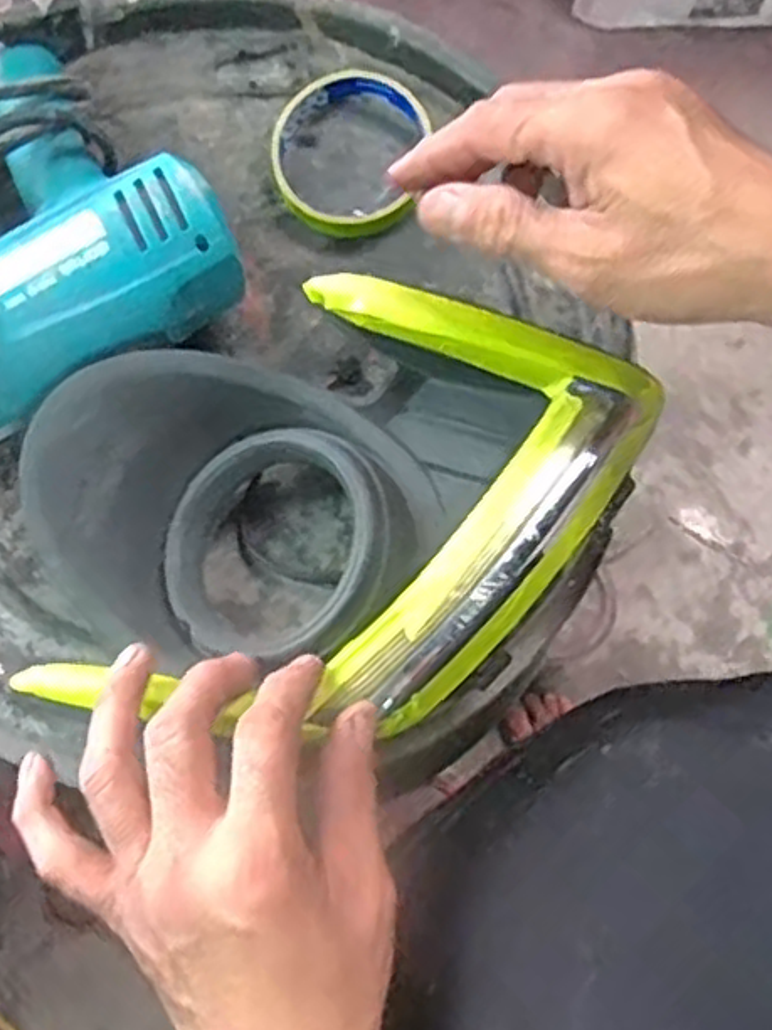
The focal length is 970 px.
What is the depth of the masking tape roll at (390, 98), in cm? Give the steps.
Opposite edges: (350, 69), (350, 240)
Real size ≈ 8.8 cm
Size in pixels = 240 - 69 = 171 px
Distance = focal length · real size / size in pixels = 970 · 8.8 / 171 = 49.9 cm
